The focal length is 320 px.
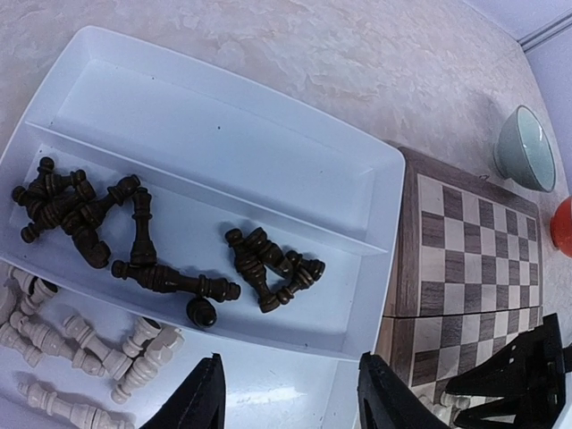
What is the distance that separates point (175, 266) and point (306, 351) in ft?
0.345

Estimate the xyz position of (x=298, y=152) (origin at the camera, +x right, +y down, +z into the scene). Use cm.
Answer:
(0.9, -4.8, 24.2)

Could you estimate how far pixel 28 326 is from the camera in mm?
139

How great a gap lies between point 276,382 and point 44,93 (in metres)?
0.252

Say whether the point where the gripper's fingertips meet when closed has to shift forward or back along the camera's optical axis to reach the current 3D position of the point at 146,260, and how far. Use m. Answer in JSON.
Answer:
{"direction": "forward", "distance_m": 0.079}

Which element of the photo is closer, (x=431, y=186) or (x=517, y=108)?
(x=431, y=186)

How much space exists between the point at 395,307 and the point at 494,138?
1.043ft

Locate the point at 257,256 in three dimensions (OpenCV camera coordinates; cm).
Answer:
(-1.9, 2.7, 20.4)

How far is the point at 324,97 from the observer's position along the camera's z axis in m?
0.267

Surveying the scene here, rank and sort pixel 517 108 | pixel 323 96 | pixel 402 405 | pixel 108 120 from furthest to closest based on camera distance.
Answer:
pixel 517 108 > pixel 323 96 > pixel 108 120 > pixel 402 405

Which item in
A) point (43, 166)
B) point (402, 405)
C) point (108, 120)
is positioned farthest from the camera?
point (108, 120)

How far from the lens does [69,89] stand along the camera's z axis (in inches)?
7.11

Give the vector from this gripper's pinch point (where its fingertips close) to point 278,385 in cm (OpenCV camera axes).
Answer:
(-0.7, 7.0, 10.7)

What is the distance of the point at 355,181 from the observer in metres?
0.256

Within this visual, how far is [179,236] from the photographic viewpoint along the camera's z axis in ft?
0.647

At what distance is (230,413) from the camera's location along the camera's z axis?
185mm

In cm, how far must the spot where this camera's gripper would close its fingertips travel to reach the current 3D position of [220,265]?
12.0

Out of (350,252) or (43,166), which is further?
(350,252)

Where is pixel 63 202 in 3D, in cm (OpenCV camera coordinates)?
(-13.6, -0.8, 15.9)

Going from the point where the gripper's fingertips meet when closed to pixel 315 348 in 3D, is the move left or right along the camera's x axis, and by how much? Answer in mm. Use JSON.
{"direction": "right", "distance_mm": 20}

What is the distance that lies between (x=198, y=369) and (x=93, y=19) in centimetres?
27.9

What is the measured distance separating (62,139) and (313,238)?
185 millimetres

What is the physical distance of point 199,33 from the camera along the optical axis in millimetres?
233

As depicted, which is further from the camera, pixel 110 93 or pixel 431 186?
pixel 431 186

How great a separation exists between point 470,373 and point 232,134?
0.877 feet

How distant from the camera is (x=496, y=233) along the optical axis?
0.966 ft

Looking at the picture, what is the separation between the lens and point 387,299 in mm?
228
